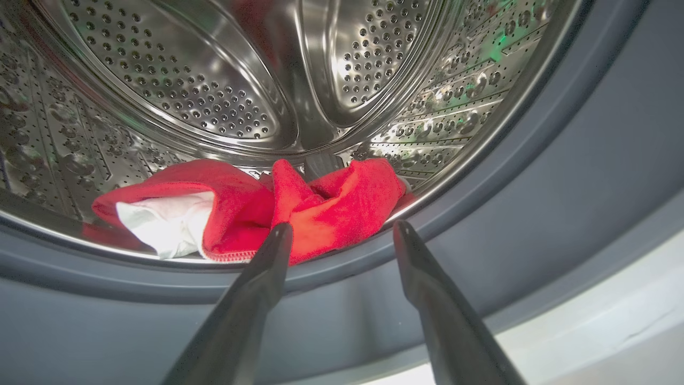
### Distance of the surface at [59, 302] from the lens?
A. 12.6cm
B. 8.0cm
A

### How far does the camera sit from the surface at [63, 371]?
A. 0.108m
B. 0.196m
A

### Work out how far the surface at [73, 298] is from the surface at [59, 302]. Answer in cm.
0.6cm.

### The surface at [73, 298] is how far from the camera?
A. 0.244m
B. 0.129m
B

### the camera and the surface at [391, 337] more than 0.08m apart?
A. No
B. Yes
B

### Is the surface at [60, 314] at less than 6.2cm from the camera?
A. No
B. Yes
A

